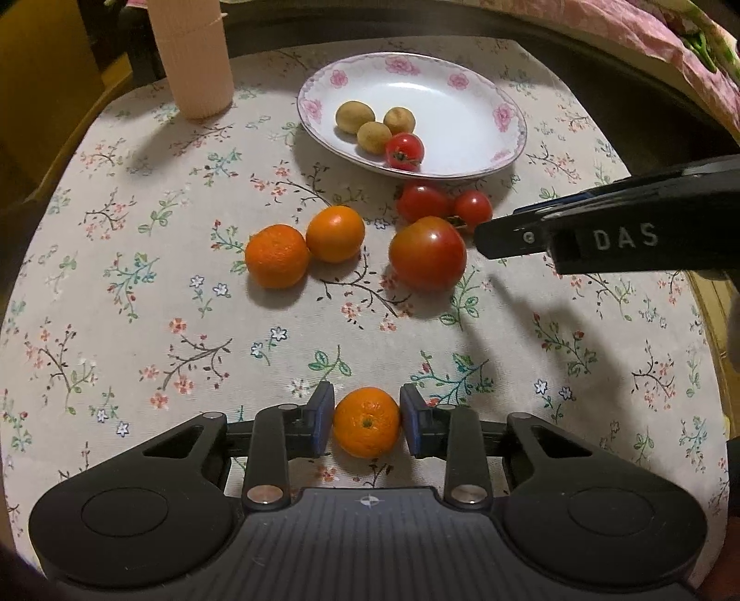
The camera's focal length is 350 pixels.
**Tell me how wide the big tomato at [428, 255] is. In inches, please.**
About 1.6 in.

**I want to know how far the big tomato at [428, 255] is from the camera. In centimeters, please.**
About 17.5 cm.

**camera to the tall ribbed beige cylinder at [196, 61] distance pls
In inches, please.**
About 7.9 in.

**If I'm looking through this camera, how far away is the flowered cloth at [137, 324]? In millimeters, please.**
About 180 mm.

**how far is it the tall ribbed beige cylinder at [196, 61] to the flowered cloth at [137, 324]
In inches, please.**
About 8.4 in.

